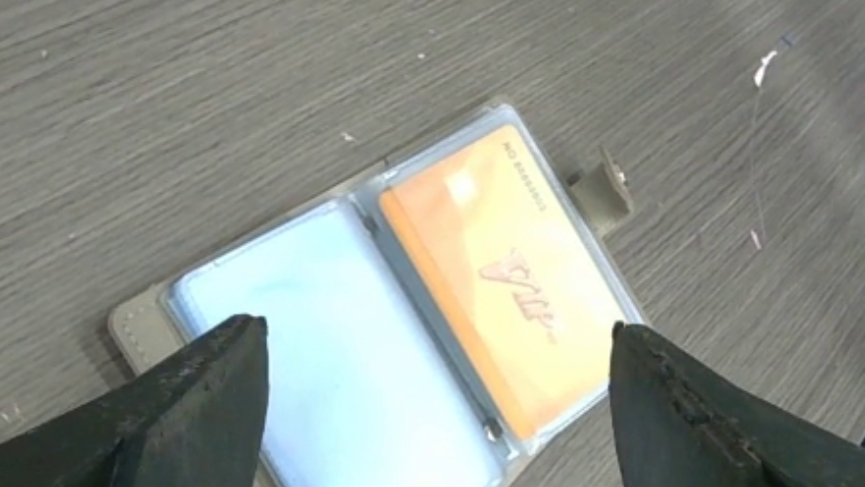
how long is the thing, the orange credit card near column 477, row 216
3.4 inches
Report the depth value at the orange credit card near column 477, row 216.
10.2 inches
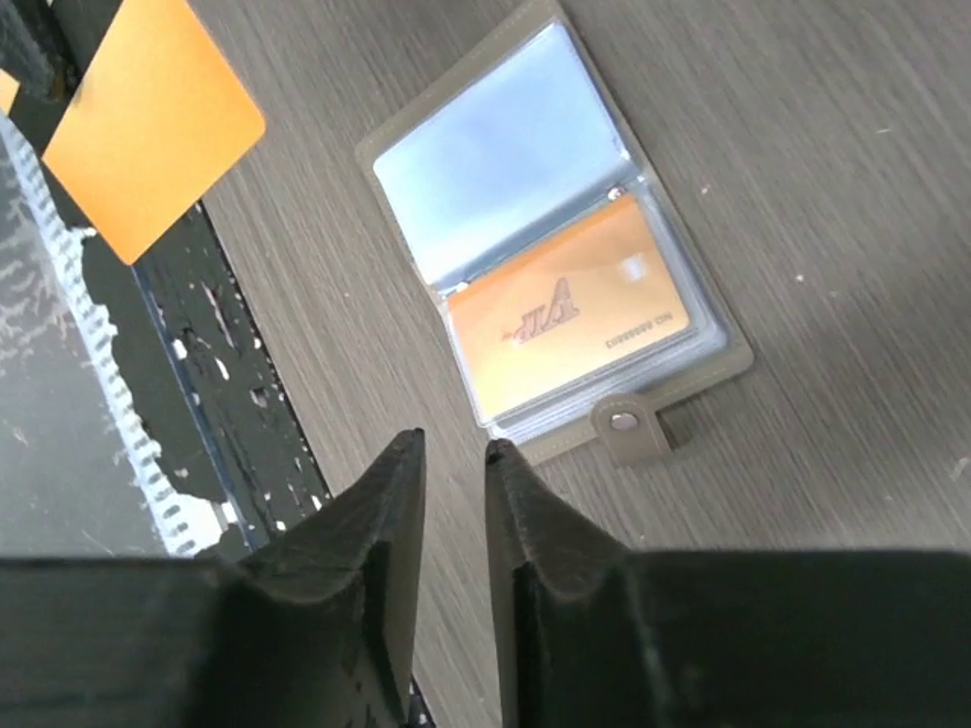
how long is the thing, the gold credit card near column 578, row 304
3.3 inches
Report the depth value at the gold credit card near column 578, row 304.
9.4 inches
